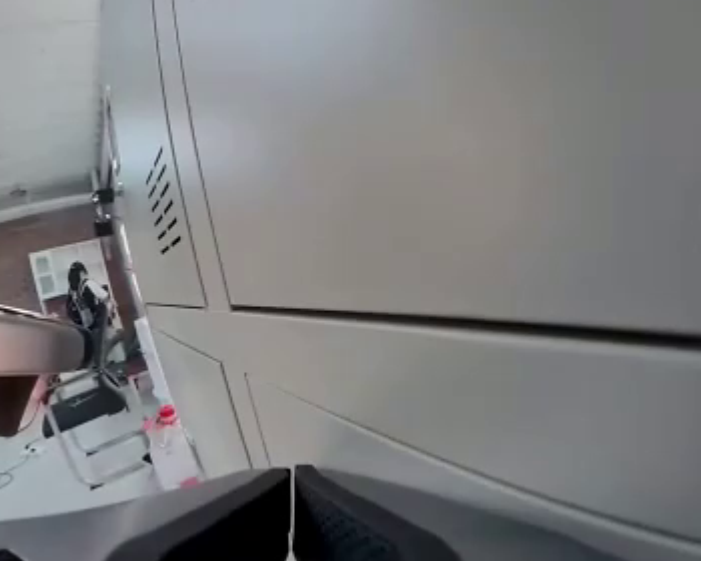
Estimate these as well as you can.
If you stretched a string from the point at <47, 299> straight to the point at <495, 287>, how long would it be?
~477.4 cm.
How far is the point at <237, 207> away from the point at <483, 291>?
~8.6 cm.
What's the camera's distance to the point at <47, 299>?
~275.4 cm.
What is the distance between the point at <363, 289> and the point at <385, 547>, measured point to point?
~6.3 cm.
The point at <495, 287> — depth?
~4.9 cm.
